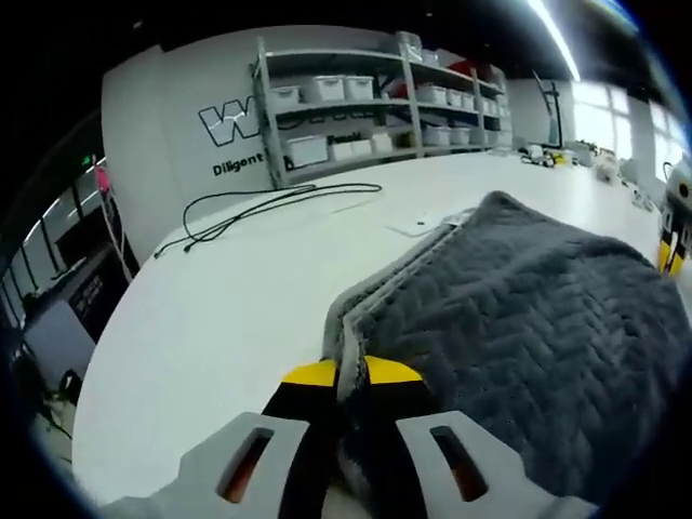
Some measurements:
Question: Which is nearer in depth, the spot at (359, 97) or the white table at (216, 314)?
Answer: white table at (216, 314)

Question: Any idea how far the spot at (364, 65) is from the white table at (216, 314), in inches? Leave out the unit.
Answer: 113.6

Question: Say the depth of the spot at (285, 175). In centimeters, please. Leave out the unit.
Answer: 176.4

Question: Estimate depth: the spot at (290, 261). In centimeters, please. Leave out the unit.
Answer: 26.5

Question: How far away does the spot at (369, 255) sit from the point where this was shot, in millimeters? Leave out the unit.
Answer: 245

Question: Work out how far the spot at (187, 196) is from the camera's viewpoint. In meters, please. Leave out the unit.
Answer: 1.830

